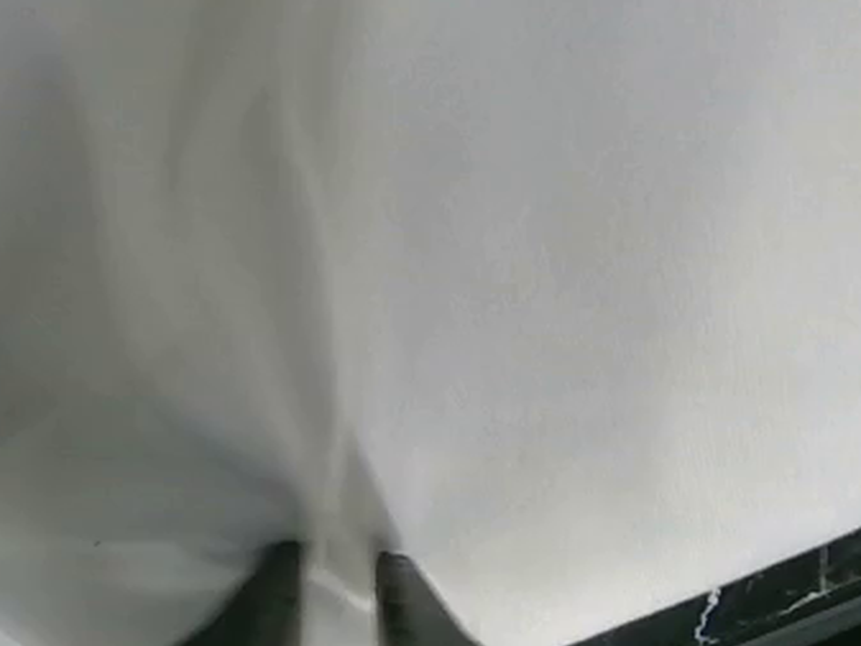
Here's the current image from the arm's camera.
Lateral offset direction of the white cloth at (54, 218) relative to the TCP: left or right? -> left
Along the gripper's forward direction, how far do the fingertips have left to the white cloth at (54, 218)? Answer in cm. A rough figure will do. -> 1 cm
